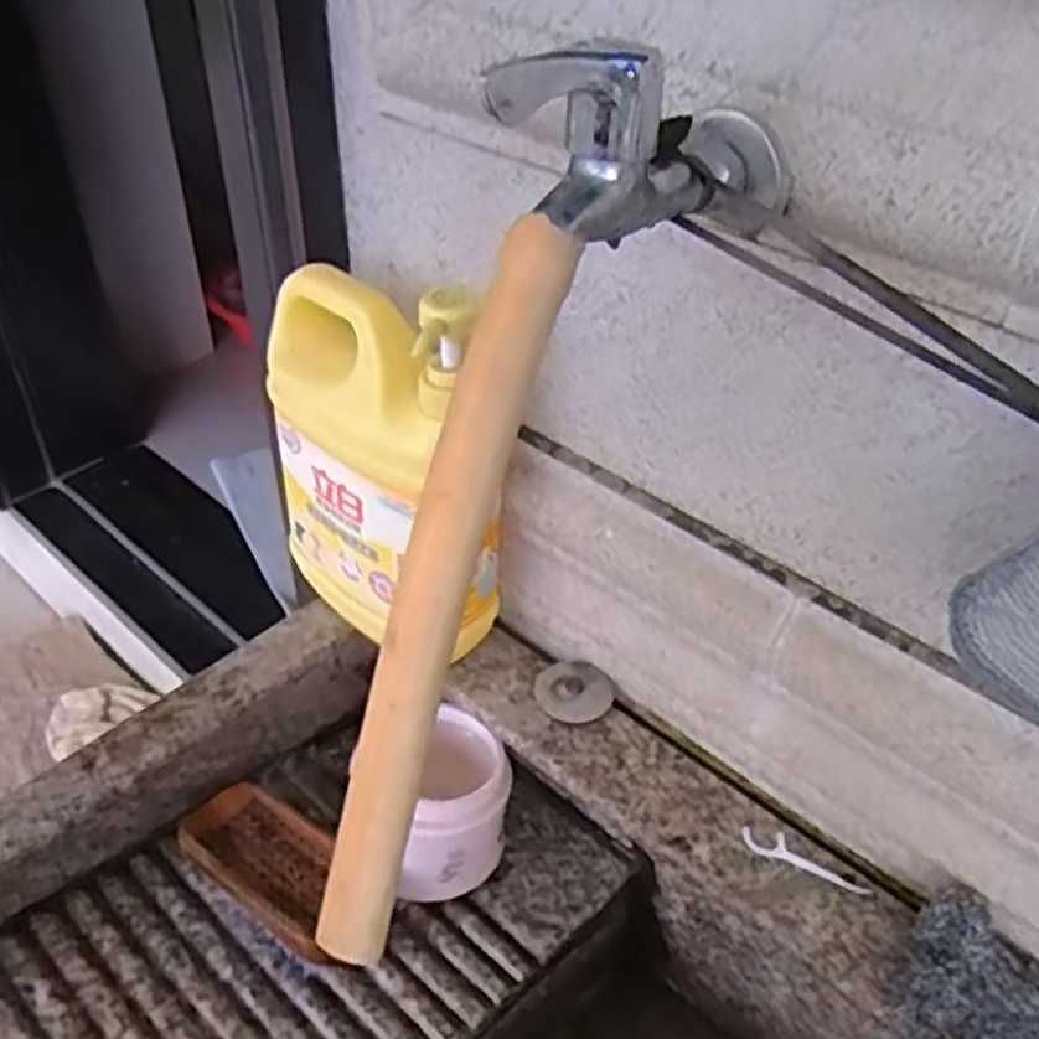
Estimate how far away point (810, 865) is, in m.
0.51
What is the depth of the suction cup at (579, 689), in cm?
58.7
